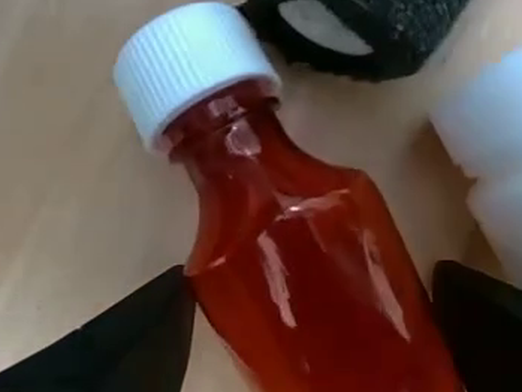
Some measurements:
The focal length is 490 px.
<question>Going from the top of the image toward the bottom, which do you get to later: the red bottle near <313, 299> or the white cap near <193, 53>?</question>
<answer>the red bottle</answer>
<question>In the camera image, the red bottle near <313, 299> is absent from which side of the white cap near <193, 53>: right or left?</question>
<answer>left</answer>
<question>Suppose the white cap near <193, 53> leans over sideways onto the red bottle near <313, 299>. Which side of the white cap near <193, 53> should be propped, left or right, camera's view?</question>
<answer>right</answer>
